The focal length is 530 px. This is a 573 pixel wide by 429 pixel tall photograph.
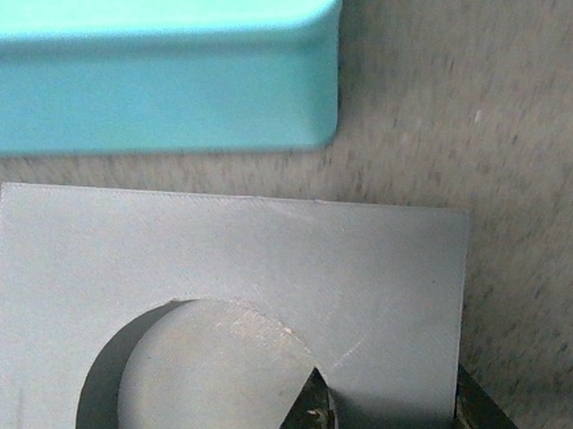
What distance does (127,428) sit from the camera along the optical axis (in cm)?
10.5

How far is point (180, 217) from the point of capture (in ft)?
0.32

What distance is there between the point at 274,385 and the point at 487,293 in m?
0.14

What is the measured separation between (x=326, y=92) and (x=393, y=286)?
0.399 ft

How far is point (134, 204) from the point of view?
100 millimetres

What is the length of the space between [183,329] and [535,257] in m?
0.17

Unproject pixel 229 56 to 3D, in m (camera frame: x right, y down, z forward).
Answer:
(-0.018, -0.050, 0.174)

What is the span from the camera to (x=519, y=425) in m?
0.20

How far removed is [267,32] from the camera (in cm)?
15.8

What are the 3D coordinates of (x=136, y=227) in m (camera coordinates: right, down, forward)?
(-0.027, 0.002, 0.099)

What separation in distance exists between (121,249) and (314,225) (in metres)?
0.04

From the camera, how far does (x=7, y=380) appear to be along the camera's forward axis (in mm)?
100

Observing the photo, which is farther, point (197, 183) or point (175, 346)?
point (197, 183)

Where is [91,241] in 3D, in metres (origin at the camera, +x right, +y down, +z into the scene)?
(-0.036, 0.005, 0.101)

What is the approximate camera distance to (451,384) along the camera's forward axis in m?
0.08

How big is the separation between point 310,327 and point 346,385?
12mm

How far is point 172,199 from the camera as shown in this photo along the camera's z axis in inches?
3.88

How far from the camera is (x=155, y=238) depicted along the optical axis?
0.10m

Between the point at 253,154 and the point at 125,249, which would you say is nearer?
the point at 125,249

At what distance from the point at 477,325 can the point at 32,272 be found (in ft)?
0.57

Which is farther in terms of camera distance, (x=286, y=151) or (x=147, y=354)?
(x=286, y=151)
